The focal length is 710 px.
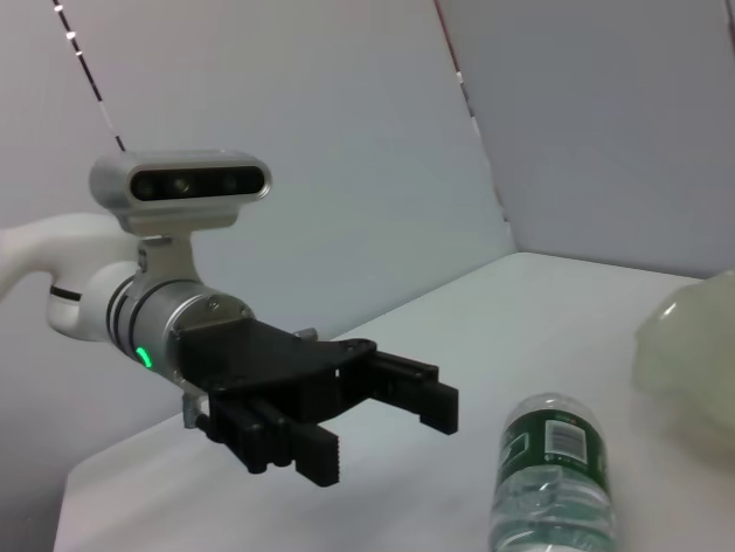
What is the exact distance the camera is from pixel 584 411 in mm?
408

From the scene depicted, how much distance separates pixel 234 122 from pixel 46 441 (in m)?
0.413

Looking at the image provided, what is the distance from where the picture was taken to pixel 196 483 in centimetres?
62.6

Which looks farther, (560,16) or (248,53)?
(248,53)

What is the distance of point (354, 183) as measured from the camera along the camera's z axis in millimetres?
858

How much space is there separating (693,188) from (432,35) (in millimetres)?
385

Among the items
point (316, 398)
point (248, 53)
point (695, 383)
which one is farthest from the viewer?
point (248, 53)

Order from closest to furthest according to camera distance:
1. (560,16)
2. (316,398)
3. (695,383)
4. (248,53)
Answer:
(316,398), (695,383), (560,16), (248,53)

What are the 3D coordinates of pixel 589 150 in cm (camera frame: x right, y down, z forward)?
(22.3, -12.6, 71.3)

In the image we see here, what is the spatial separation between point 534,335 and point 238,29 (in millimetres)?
460

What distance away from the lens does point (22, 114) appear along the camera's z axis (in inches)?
29.09

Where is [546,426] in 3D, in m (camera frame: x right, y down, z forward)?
(0.097, 0.081, 0.382)

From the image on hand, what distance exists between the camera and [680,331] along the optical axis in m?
0.467

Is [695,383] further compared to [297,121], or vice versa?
[297,121]

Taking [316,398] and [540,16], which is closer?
[316,398]

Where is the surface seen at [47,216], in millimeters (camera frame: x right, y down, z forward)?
(-339, -62, 760)

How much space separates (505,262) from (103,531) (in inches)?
21.80

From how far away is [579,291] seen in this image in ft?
2.373

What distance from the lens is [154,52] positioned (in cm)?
76.8

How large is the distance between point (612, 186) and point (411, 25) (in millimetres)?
317

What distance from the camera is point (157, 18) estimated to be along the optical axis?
30.03 inches

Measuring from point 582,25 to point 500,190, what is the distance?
0.940 ft

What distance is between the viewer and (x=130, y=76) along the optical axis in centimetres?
76.5
